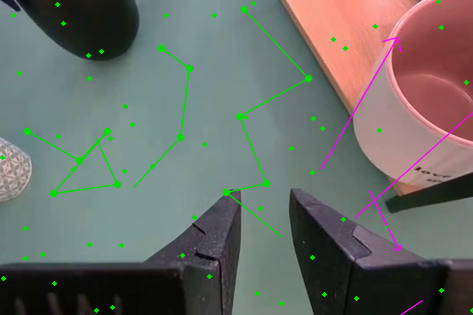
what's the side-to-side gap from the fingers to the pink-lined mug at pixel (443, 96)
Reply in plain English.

Estimate: 14.2 cm right.

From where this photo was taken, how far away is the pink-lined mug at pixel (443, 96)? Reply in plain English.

Estimated at 21.7 cm.

